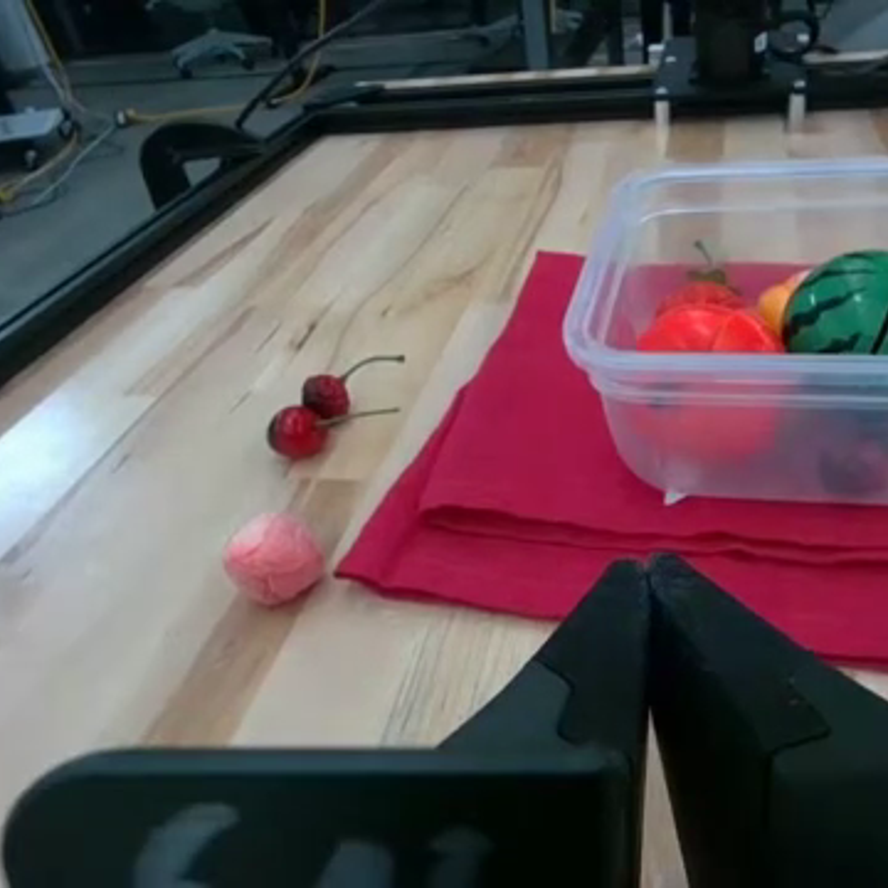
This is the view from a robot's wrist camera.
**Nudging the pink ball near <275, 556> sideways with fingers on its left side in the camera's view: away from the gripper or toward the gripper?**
Toward the gripper.

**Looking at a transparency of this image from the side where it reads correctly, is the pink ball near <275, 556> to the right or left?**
Left.

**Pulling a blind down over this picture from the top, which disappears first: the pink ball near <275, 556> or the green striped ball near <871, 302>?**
The green striped ball.

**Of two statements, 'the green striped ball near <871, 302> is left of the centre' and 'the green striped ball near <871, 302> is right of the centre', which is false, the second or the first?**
The first.

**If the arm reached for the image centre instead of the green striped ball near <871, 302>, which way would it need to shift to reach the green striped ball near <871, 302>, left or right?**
Right.

